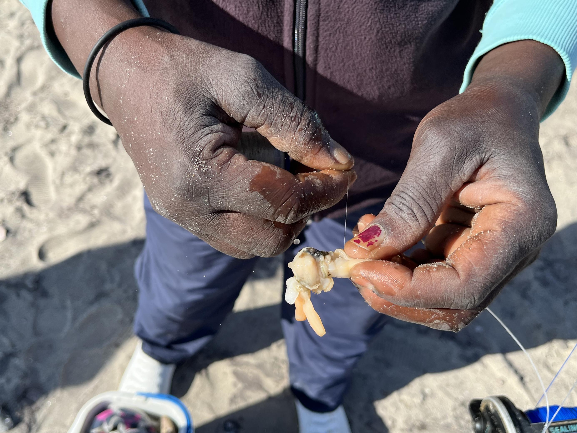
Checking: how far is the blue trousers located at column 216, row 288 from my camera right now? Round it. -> About 72 cm
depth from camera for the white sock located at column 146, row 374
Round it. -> About 87 cm
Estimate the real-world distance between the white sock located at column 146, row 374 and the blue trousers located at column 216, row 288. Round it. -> About 26 cm
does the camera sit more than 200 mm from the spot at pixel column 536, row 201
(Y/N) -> Y
